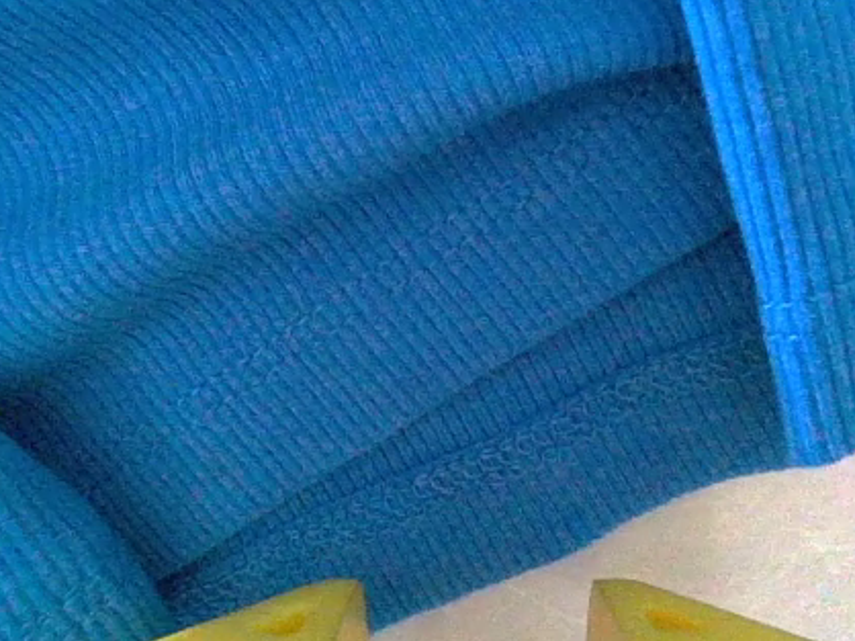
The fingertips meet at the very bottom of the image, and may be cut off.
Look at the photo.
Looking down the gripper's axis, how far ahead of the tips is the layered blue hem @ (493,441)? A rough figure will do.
0.01 m
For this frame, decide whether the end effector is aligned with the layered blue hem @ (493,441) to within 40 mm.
Yes
